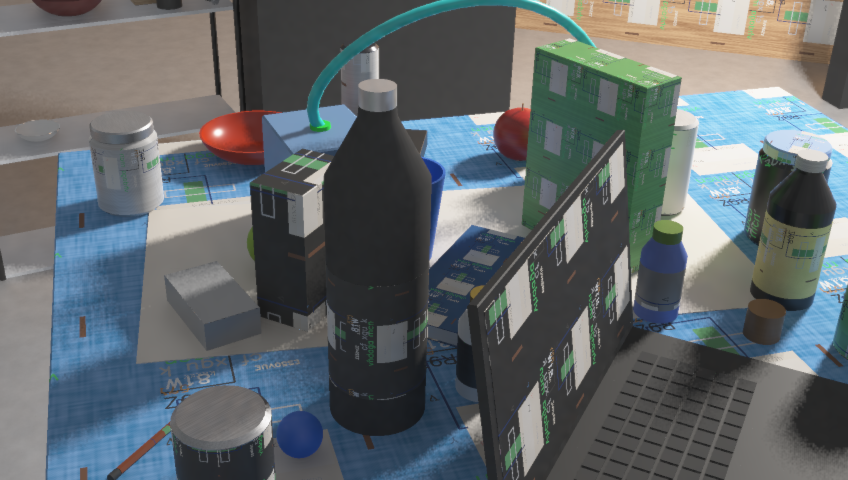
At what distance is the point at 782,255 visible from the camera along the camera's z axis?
3.527ft

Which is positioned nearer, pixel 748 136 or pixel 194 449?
pixel 194 449

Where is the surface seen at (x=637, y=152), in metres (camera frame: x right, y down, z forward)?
(0.225, -0.092, 1.079)

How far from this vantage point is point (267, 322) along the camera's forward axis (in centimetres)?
105.9

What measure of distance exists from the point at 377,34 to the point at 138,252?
1.218 ft

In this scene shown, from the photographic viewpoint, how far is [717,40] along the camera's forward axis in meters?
4.160

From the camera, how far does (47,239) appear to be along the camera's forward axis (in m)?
2.674

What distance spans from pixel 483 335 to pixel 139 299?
52.3 cm

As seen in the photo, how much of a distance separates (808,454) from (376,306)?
393 mm

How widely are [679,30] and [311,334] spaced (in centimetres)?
348.6

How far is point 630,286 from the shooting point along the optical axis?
1.027 metres

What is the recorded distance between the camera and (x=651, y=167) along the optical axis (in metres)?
1.104

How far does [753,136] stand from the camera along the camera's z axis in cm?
152.3

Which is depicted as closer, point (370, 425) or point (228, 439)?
point (228, 439)

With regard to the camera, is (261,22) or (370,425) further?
(261,22)

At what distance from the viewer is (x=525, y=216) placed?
49.16 inches

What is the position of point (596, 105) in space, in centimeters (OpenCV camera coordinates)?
(18.6, -14.5, 110.4)
